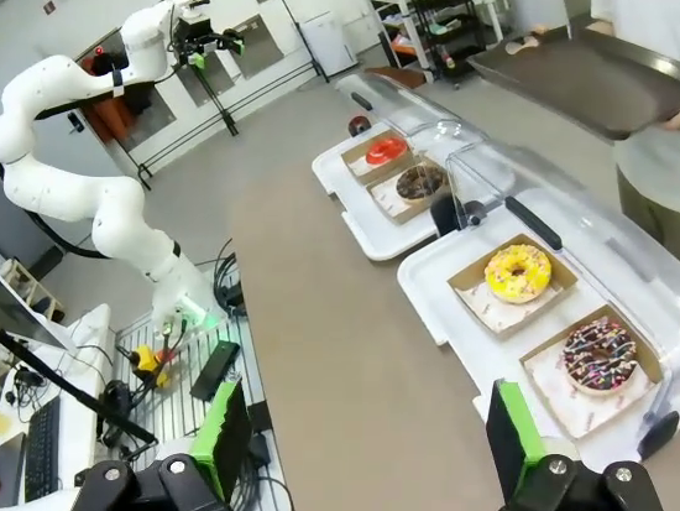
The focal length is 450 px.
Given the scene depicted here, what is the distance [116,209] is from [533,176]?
82.0 cm

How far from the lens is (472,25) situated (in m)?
2.852

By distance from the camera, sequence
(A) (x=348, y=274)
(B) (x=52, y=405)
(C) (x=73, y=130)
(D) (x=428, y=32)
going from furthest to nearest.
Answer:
(C) (x=73, y=130) > (D) (x=428, y=32) > (B) (x=52, y=405) > (A) (x=348, y=274)

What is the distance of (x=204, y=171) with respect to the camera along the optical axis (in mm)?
3590

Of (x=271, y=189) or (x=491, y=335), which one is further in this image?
(x=271, y=189)

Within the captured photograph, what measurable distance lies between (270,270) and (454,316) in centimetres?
41.1

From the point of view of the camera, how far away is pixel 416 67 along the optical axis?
3.533m

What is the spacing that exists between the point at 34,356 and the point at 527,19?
350.1 centimetres

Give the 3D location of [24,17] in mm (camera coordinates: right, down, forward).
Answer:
(-2835, -2170, 2899)

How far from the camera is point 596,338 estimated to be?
1.529 feet

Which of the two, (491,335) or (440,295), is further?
(440,295)

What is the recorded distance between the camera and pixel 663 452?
0.372 metres

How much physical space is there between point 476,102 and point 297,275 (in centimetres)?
240.5

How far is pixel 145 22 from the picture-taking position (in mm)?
826

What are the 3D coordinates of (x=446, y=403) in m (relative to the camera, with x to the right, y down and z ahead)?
(0.138, 0.190, 0.544)

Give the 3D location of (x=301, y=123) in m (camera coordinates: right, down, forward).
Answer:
(-0.309, -1.051, 3.445)

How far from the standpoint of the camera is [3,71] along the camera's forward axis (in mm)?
3069

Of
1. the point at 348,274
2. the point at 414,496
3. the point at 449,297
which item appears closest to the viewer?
the point at 414,496

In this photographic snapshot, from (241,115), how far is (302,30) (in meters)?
1.015

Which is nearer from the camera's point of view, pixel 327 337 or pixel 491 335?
pixel 491 335

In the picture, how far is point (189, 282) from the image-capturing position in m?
1.059

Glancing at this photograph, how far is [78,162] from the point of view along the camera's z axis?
357.3cm

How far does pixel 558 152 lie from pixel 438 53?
1397 mm
